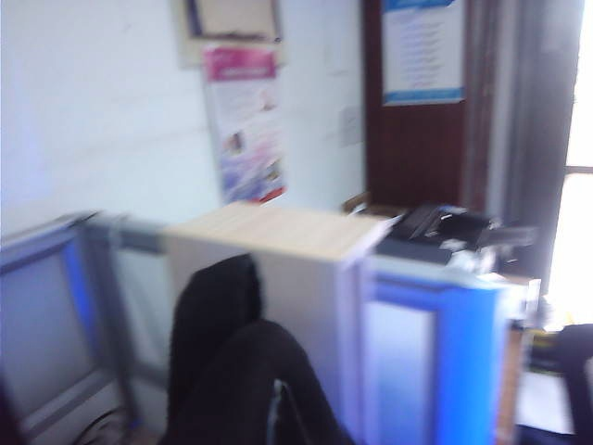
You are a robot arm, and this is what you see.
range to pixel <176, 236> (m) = 0.431
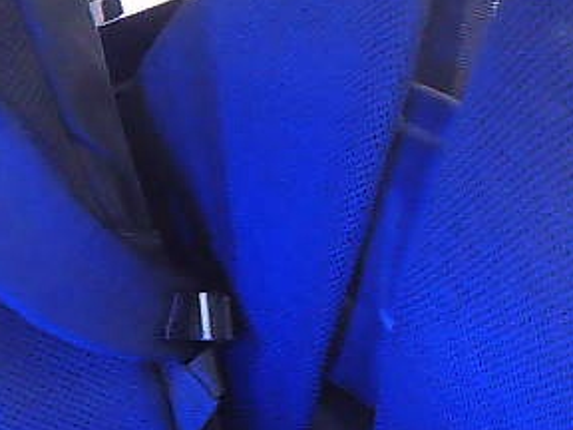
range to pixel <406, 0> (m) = 0.377
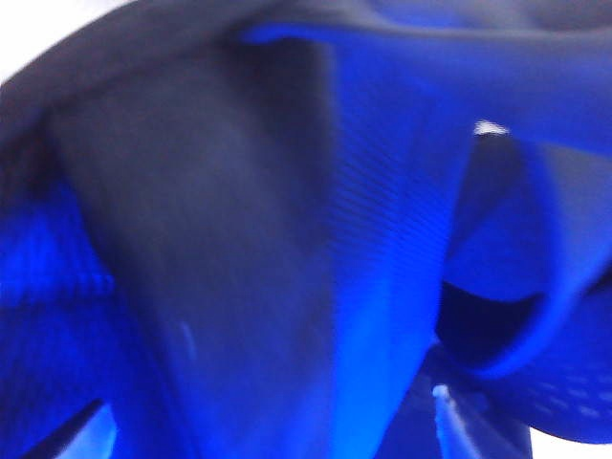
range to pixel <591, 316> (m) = 0.452
